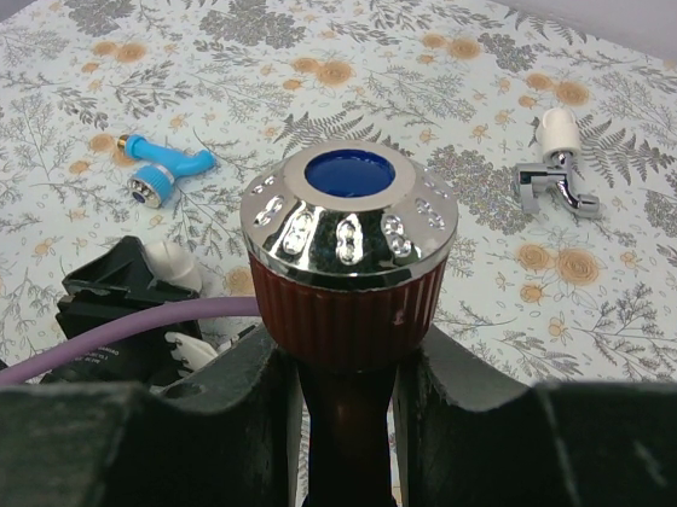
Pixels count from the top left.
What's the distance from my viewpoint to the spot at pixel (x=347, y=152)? ~0.087 metres.
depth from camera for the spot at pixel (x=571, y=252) ~0.448 metres.
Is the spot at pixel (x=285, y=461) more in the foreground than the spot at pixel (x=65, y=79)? Yes.
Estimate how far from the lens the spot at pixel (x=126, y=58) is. ~0.629 metres.
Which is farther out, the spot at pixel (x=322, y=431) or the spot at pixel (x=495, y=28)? The spot at pixel (x=495, y=28).
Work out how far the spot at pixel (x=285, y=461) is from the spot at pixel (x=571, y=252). ~0.433 metres.
